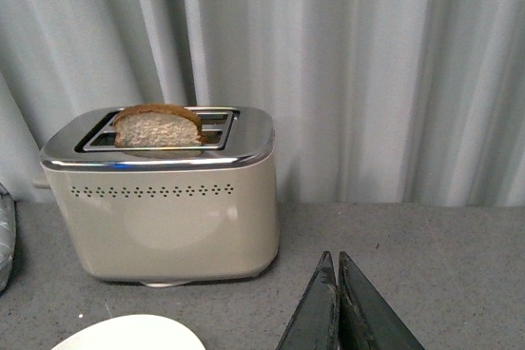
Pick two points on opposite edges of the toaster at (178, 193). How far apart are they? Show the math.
Actual size ~ 23.5 cm
Opposite edges: (56, 200), (275, 189)
Size in the image = sqrt((275 - 56)**2 + (200 - 189)**2) = 219 px
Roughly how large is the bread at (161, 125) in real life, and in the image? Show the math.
Actual size ~ 9.1 cm
Opposite edges: (113, 125), (201, 125)
Size in the image = 201 - 113 = 88 px
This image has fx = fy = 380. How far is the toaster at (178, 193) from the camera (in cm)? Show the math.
Depth = focal length * actual size / size in the image = 380 * 23.5 / 219 = 40.8 cm
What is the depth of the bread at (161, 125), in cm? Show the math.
Depth = focal length * actual size / size in the image = 380 * 9.1 / 88 = 39.3 cm
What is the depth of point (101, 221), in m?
0.41
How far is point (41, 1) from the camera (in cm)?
47.0
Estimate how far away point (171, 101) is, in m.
0.55
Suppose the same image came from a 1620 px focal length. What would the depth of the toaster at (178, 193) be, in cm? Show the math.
Depth = focal length * actual size / size in the image = 1620 * 23.5 / 219 = 173.8 cm
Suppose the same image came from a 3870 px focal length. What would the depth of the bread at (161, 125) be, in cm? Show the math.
Depth = focal length * actual size / size in the image = 3870 * 9.1 / 88 = 400.2 cm
